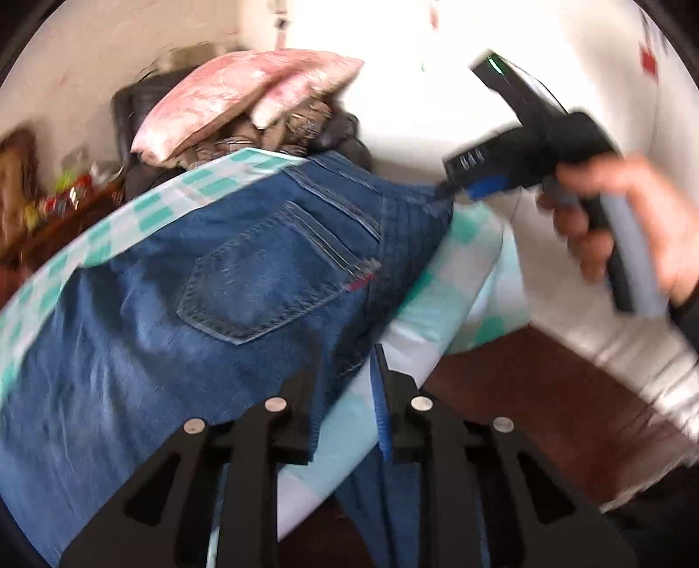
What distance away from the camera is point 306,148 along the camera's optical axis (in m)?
0.902

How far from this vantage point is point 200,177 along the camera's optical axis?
42.2 centimetres

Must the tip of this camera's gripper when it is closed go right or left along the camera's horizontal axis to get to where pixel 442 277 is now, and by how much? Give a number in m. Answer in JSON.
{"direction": "right", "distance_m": 0.071}

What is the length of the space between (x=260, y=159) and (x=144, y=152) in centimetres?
63.5

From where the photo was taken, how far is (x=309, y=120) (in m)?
0.796

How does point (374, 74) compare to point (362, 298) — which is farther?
point (374, 74)

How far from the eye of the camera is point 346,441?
12.0 centimetres

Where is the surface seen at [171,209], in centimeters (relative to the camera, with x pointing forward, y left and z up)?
(33.3, 27.1, 11.9)

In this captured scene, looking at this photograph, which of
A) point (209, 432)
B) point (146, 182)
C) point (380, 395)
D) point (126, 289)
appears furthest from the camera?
point (146, 182)

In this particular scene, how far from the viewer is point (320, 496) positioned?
0.332ft

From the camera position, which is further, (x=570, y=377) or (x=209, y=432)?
(x=570, y=377)

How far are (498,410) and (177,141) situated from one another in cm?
126.8

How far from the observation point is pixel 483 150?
0.458ft

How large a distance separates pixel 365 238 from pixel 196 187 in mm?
356

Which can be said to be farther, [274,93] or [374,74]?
[374,74]

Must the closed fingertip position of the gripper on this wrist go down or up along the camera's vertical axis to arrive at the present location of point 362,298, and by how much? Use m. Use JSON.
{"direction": "up", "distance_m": 0.028}

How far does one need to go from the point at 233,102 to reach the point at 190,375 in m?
0.771

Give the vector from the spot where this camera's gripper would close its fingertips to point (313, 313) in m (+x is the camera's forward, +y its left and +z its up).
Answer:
(0.031, 0.021, 0.019)

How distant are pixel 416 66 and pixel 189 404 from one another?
1.063m

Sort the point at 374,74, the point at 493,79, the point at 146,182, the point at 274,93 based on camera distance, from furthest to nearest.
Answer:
the point at 374,74 → the point at 274,93 → the point at 146,182 → the point at 493,79

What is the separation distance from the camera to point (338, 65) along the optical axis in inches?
29.20

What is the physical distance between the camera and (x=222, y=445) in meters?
0.060

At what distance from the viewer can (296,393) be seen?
0.278 feet

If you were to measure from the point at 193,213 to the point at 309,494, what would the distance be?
0.273m

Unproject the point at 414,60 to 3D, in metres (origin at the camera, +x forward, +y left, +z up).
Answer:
(0.673, -0.231, 0.794)

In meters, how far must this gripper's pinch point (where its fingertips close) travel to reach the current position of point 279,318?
0.055

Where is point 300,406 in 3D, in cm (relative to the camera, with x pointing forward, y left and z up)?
(7.9, 1.5, -3.8)
